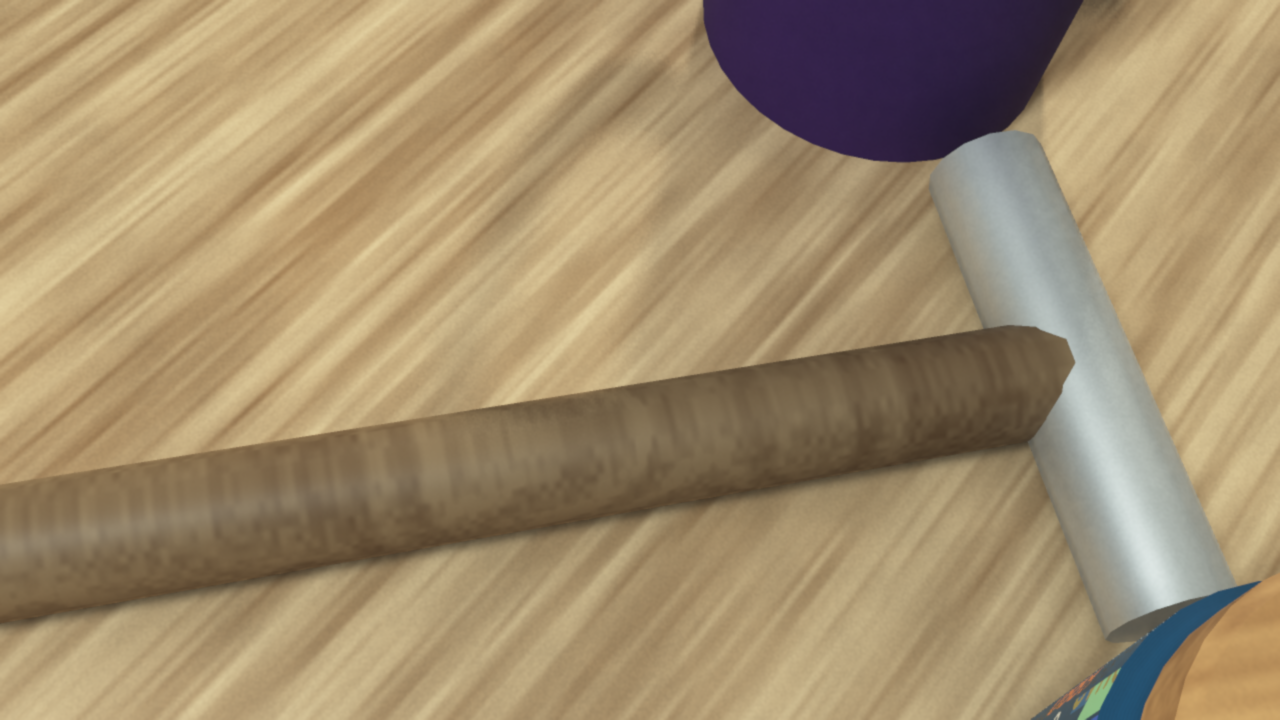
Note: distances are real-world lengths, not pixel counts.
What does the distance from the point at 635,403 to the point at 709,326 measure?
0.148ft

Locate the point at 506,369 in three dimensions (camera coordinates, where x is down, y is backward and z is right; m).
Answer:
(0.002, -0.301, -0.029)

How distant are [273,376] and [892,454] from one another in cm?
12.9

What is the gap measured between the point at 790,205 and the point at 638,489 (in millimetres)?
92

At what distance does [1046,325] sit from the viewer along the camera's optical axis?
29.2 cm

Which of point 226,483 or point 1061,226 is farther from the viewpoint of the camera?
point 1061,226

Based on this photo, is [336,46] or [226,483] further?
[336,46]

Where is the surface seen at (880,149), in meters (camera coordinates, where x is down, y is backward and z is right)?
(-0.050, -0.335, 0.057)

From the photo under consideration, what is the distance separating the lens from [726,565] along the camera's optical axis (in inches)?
11.23

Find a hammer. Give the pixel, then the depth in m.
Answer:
[689,443], 0.271 m

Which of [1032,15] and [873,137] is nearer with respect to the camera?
[1032,15]

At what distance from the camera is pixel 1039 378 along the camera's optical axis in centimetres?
28.6

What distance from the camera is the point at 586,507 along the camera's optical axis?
0.27m

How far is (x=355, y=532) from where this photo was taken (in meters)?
0.26

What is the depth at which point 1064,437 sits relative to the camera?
284 mm

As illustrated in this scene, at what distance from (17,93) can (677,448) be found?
0.18m

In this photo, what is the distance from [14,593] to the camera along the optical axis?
24.8cm

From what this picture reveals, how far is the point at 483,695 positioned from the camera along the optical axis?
0.877 feet
